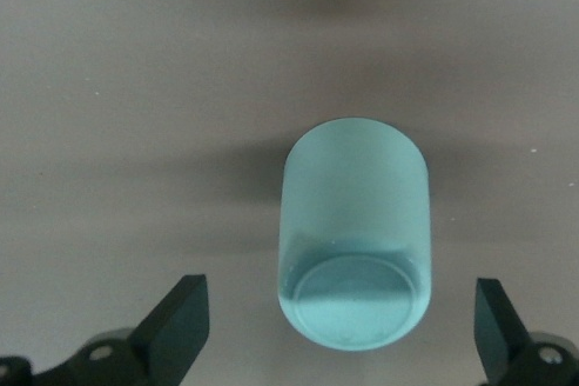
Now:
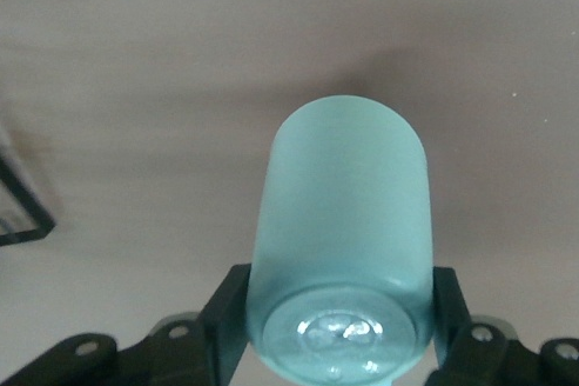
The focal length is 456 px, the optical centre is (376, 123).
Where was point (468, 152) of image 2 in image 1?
[469, 221]
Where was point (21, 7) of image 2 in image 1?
out of view
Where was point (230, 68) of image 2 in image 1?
[151, 101]
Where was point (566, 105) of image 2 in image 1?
out of view
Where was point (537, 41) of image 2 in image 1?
[569, 82]
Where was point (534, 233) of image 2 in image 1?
[547, 321]
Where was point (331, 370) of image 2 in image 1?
moved
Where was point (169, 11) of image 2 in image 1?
[62, 16]
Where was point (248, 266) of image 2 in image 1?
on the gripper
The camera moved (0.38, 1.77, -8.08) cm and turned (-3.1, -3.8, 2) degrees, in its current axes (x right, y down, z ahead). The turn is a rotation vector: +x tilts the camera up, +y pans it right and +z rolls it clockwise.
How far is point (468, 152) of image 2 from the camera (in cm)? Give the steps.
Same point in image 1: (469, 221)
Lens distortion: small
Without the rotation = (469, 221) rotated by (3.1, 3.8, -2) degrees = (503, 193)
Disparity in y = 193 - 152 = 41 px
Pixels from centre = 193 - 123 = 70 px
Depth = (focal length * move down - pixels from centre * move ahead) / disparity = (456 * 1.77 - 70 * (-8.08)) / 41 = (807.12 - (-565.6)) / 41 = 1372.72 / 41 = 33.5 cm
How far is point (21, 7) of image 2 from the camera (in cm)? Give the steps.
Same point in image 1: out of view, so can't triangulate
Estimated depth: about 28.4 cm
